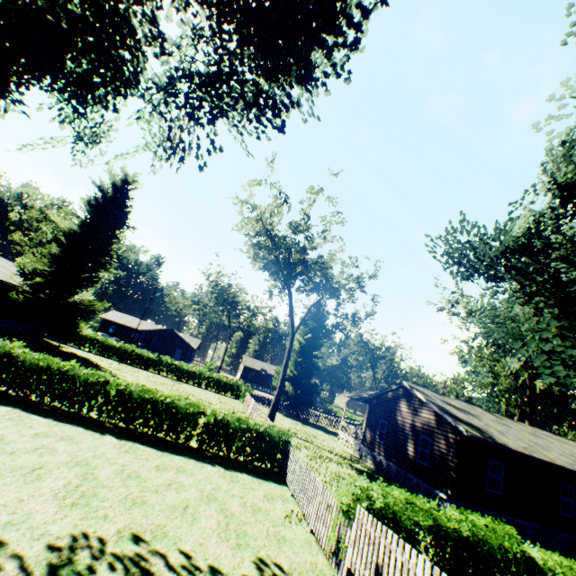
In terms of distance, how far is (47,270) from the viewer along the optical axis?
90.6 ft

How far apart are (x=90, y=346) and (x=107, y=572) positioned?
119 feet

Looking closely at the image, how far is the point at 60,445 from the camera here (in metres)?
9.17

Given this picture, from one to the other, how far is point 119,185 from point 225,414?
29208 mm

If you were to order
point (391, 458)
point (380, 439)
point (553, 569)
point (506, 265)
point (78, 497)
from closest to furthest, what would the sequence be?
point (78, 497) < point (553, 569) < point (506, 265) < point (391, 458) < point (380, 439)

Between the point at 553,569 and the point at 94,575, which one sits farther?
the point at 553,569

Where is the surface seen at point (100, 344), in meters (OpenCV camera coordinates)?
(-23.42, 7.02, 35.94)

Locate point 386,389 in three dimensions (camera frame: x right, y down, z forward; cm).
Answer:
(799, 821, 2334)

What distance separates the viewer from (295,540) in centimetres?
827

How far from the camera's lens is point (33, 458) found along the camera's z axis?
795cm

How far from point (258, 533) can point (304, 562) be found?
4.59 ft

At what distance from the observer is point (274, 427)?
1459 centimetres

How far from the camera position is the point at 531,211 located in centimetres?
1409

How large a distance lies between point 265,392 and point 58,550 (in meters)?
64.7

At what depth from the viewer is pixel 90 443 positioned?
10.1 meters

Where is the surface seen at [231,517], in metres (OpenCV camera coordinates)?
(-1.63, 6.64, 8.32)

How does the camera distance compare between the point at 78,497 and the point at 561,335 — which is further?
the point at 561,335

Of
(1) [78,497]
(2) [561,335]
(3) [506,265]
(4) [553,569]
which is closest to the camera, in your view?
(1) [78,497]

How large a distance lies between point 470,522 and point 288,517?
5.36 meters

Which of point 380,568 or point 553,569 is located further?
point 553,569

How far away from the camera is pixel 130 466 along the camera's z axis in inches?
369

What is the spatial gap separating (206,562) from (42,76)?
15027 millimetres

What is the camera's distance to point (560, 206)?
1392cm
